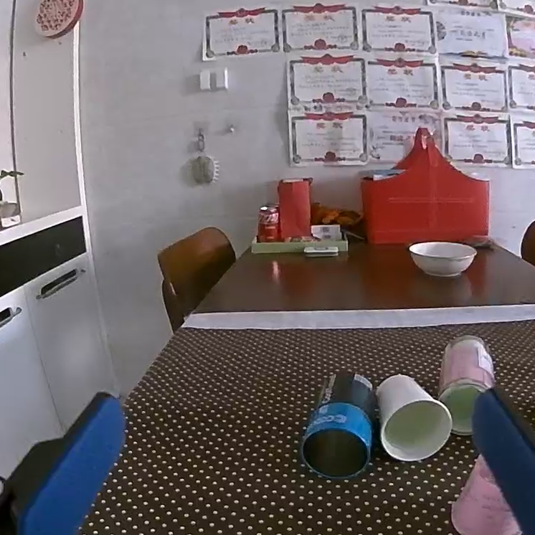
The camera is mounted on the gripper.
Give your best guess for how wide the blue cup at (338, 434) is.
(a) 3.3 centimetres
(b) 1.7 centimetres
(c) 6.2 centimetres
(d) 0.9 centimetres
(c) 6.2 centimetres
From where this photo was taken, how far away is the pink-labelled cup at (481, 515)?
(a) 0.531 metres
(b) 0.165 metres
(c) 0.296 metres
(c) 0.296 metres
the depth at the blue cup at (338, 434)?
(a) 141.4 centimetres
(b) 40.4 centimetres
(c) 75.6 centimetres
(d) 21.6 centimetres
(b) 40.4 centimetres
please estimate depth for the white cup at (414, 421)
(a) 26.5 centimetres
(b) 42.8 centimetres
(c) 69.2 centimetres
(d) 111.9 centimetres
(b) 42.8 centimetres
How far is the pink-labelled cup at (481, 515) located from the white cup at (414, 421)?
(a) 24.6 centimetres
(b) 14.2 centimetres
(b) 14.2 centimetres
